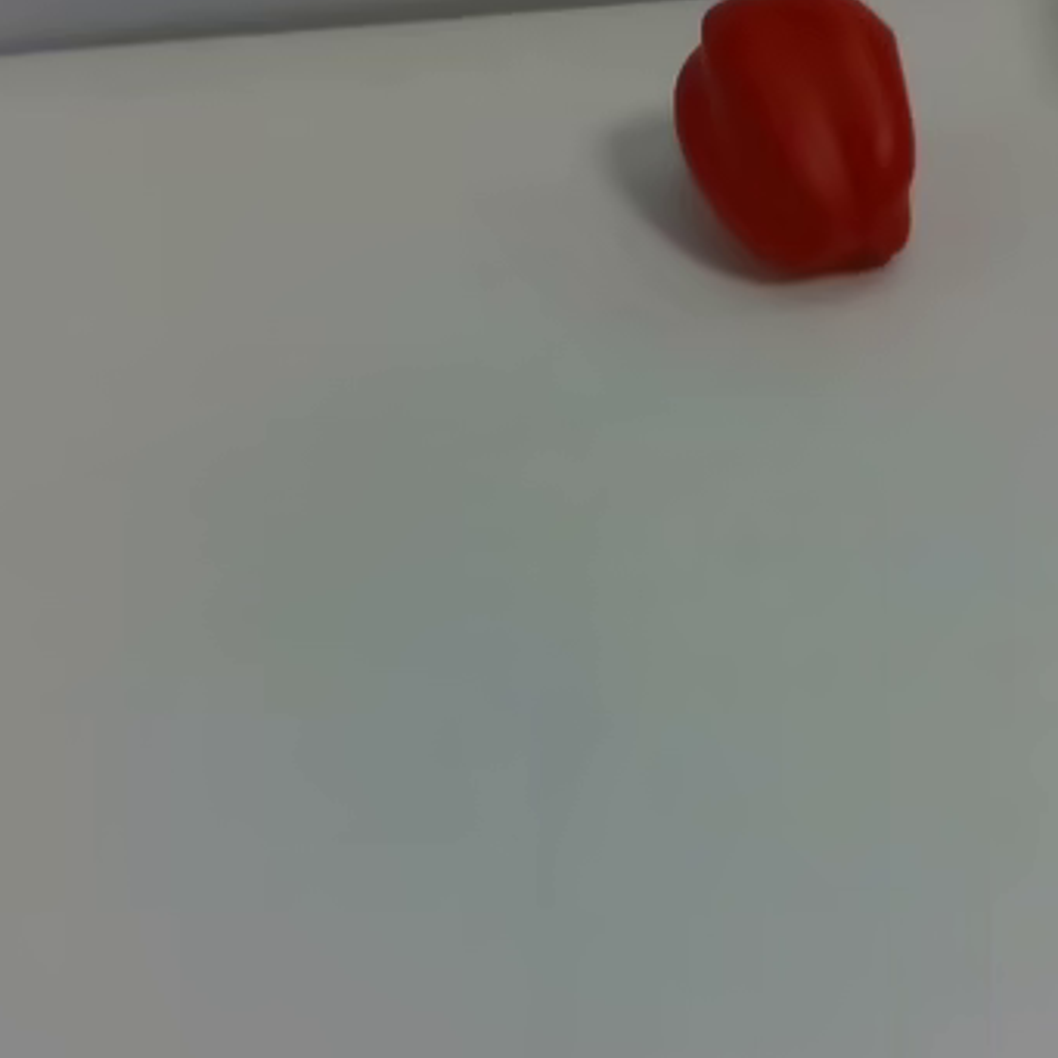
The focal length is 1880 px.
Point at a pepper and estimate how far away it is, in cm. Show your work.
Pixel: (795, 128)
Edge pixels: (682, 146), (909, 113)
Span in pixels = √((909 - 682)² + (146 - 113)²) = 229 px
Physical span ≈ 6.7 cm
Distance from the camera = focal length × physical span / span in pixels = 1880 × 6.7 / 229 = 55.0 cm
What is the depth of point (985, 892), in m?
0.414
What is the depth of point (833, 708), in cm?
45.1
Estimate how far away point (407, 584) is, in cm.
48.7
